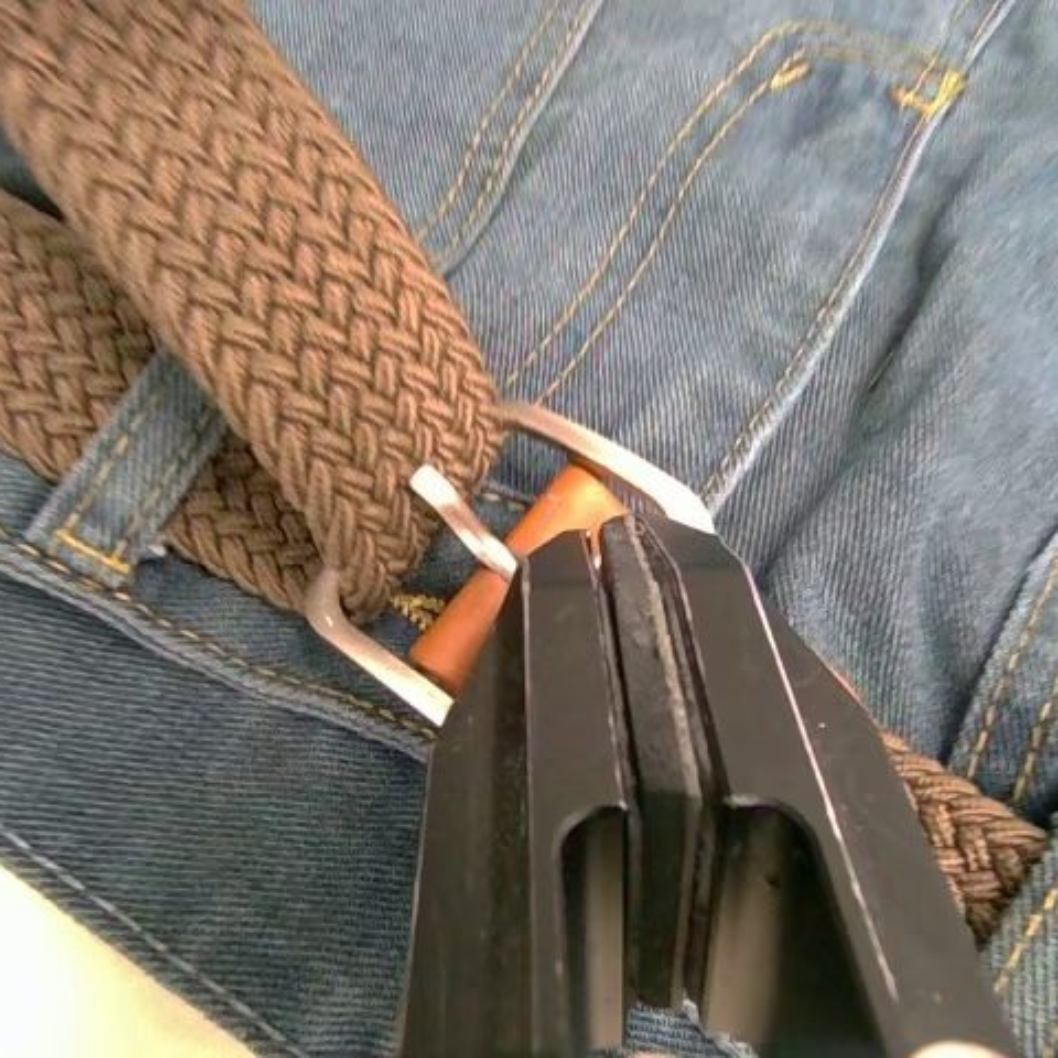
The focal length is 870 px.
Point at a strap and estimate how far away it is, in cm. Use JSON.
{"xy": [221, 197], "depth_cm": 9.8}
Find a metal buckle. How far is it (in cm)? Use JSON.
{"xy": [598, 452], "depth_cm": 10.9}
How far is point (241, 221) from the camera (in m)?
0.099
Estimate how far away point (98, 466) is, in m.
0.113
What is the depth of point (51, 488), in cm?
11.9
